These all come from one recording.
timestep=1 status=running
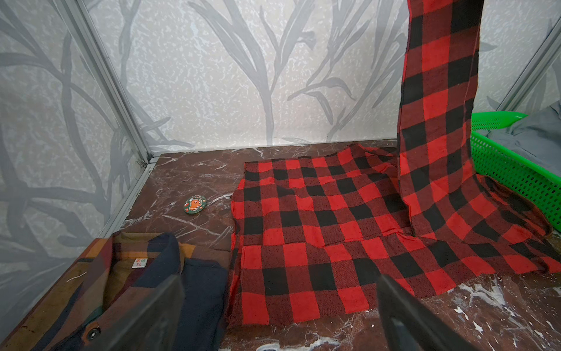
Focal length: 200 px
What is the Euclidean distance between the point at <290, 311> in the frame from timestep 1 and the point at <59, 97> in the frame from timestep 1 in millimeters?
557
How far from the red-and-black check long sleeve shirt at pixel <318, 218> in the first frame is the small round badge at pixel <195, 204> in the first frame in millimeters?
274
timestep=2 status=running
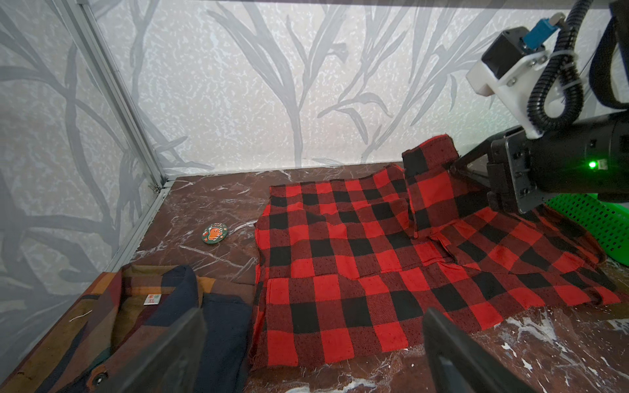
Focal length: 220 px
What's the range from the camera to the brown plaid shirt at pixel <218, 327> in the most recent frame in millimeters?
275
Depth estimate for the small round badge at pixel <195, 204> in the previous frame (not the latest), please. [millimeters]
440
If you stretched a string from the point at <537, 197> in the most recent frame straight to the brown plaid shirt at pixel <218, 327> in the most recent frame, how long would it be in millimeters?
366
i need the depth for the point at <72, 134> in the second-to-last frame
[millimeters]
403
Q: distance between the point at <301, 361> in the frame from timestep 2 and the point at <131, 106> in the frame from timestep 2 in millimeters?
603
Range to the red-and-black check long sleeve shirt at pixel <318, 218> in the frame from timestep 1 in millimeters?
413
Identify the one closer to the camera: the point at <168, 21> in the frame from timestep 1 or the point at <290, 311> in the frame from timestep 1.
point at <290, 311> in the frame from timestep 1
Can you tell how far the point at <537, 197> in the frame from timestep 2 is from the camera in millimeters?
203
